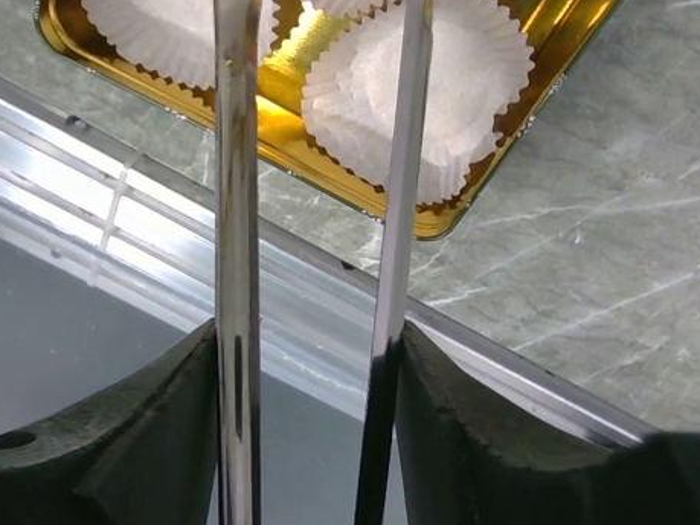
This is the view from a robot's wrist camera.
Could you check whether the paper cup at pixel (479,67) is right or left of the gripper in this image?
(A) right (B) left
(A) right
Should the tray at pixel (560,22) go left or right if it is to be horizontally centred in this photo?
(A) left (B) right
(A) left
